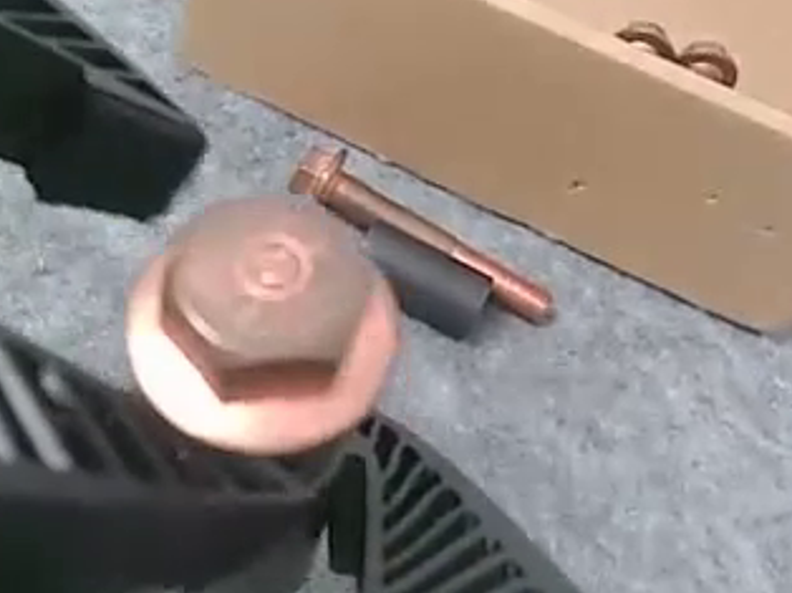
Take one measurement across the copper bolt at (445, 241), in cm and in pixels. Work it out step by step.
Actual size: about 7.6 cm
Edge pixels: (303, 162), (554, 302)
Size in pixels = sqrt((554 - 303)^2 + (302 - 162)^2) = 287 px
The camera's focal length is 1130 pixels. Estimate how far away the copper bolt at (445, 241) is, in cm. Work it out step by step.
Distance = focal length * actual size / size in pixels = 1130 * 7.6 / 287 = 29.9 cm
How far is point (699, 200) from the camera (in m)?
0.288
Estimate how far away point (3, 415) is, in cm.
8.1
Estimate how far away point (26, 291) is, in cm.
27.7
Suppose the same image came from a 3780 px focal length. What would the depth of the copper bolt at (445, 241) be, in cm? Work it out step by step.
Distance = focal length * actual size / size in pixels = 3780 * 7.6 / 287 = 100.1 cm
